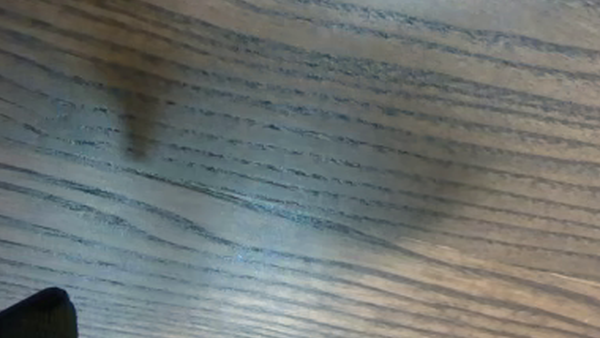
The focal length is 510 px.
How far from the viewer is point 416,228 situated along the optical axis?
13.7cm

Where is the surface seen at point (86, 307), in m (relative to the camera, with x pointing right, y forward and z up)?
(-0.056, 0.141, -0.036)

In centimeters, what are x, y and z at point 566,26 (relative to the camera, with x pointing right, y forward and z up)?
(6.0, 10.9, 3.2)

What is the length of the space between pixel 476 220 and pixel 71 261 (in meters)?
0.10

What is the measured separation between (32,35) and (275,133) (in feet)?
0.17

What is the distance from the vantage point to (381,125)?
4.69 inches

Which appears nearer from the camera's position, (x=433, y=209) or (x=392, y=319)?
(x=433, y=209)

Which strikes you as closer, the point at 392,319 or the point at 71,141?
the point at 71,141

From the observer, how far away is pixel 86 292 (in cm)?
13.9

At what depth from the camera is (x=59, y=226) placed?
127 mm

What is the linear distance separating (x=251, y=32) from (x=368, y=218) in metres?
0.06

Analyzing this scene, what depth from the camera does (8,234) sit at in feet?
0.42

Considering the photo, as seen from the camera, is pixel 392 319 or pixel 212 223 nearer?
pixel 212 223

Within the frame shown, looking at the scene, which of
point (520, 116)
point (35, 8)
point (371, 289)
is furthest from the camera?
point (371, 289)

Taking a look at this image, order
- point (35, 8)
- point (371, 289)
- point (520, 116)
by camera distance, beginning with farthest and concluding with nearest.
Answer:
1. point (371, 289)
2. point (520, 116)
3. point (35, 8)

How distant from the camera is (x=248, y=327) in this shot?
151 mm

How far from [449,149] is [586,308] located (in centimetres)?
8.4

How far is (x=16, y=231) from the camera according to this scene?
127mm

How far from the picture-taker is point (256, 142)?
0.12 m

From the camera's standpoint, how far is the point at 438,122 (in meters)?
0.12

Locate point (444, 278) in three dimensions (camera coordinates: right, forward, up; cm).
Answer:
(4.2, 14.8, -3.2)

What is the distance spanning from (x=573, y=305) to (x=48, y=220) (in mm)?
154
